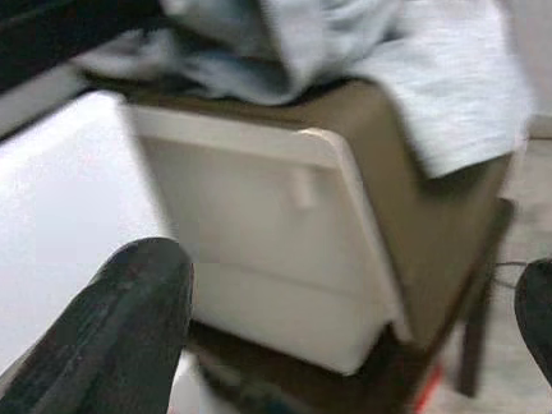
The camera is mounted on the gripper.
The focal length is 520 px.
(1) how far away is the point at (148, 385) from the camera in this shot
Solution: approx. 7.8 centimeters
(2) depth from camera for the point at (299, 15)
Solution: approx. 31.7 centimeters
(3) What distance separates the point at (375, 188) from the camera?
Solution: approx. 32.0 centimeters
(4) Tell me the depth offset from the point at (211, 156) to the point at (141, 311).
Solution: approx. -27.1 centimeters
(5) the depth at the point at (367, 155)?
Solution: approx. 31.3 centimeters
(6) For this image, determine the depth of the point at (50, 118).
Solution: approx. 32.8 centimeters
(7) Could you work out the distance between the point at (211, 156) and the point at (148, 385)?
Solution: approx. 27.5 centimeters
